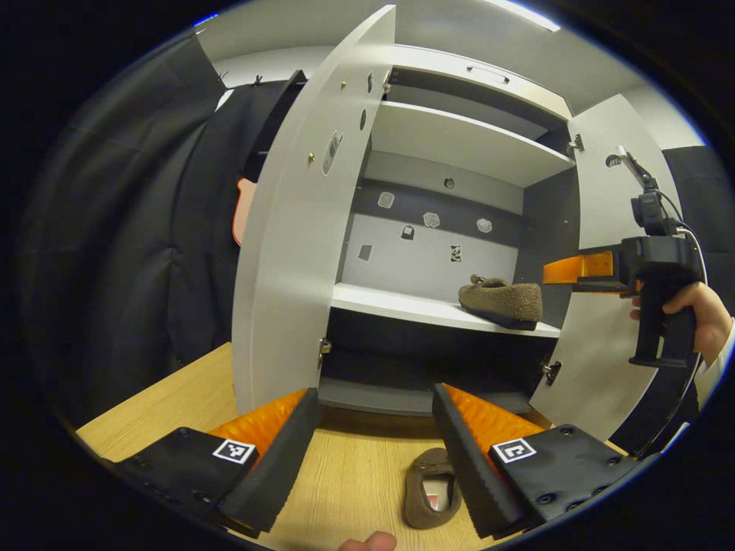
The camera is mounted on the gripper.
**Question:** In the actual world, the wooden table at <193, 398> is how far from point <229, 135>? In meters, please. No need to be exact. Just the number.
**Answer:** 1.04

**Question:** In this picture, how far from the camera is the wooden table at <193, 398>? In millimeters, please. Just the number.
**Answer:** 415

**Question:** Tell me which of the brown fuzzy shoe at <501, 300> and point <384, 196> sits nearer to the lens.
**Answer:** brown fuzzy shoe at <501, 300>

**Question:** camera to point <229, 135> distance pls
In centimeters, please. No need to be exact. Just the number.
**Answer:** 72

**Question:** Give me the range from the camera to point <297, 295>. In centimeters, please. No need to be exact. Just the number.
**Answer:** 20

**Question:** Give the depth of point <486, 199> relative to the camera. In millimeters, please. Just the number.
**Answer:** 591

